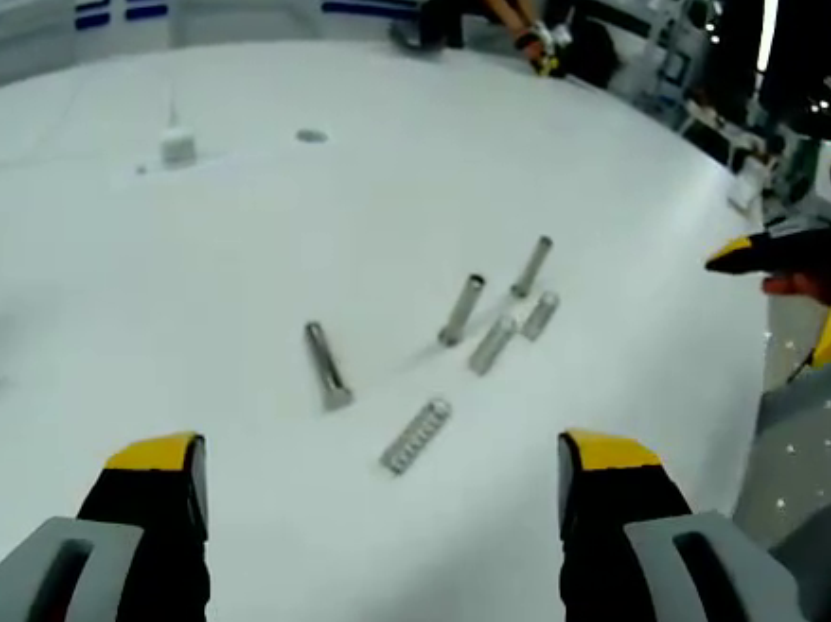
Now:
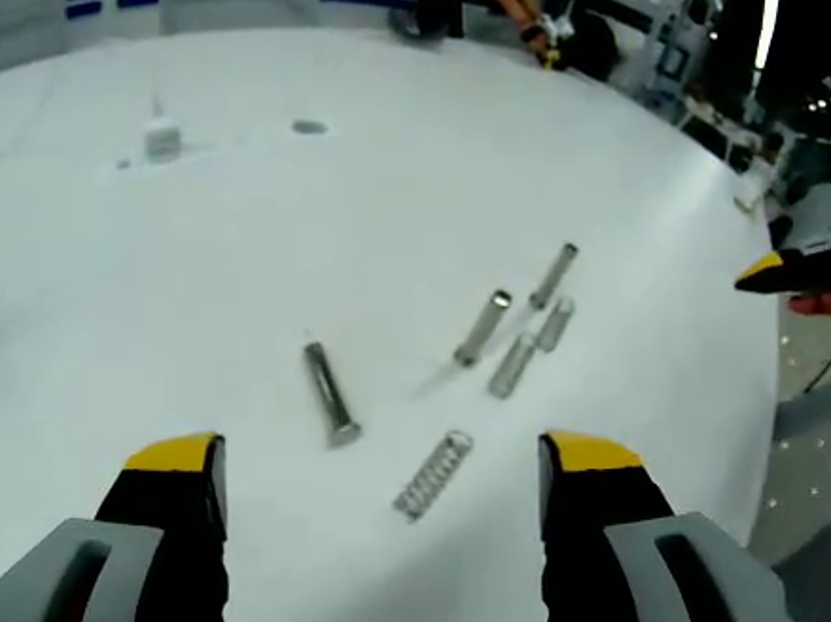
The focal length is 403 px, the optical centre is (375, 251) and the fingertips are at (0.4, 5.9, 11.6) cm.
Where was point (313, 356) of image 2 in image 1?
[312, 333]
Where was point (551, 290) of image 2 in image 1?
[531, 280]
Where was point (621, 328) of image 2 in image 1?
[604, 319]
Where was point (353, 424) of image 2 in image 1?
[345, 390]
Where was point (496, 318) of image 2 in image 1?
[473, 300]
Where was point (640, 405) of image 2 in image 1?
[621, 389]
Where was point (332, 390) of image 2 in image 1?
[328, 361]
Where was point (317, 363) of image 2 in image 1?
[314, 339]
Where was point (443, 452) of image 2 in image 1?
[425, 417]
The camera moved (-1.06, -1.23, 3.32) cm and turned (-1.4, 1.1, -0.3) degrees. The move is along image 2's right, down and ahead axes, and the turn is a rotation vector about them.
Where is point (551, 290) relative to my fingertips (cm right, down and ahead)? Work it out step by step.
In image 1: (531, 280)
Lens distortion: too large to triangulate
Estimated depth ~ 28.1 cm
Right of the camera ~ 13.2 cm
Down from the camera ~ 2.9 cm
From the fingertips = (right, down, depth) - fingertips = (13.2, 2.9, 28.1) - (0.4, 5.9, 11.6) = (12.8, -3.0, 16.5) cm
Would closing now pinch that exact spot? no
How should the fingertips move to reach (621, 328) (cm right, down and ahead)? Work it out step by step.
In image 1: (604, 319)
Lens distortion: too large to triangulate
Estimated depth ~ 29.1 cm
Right of the camera ~ 20.8 cm
Down from the camera ~ 6.5 cm
From the fingertips = (right, down, depth) - fingertips = (20.8, 6.5, 29.1) - (0.4, 5.9, 11.6) = (20.4, 0.6, 17.5) cm
Would closing now pinch that exact spot? no
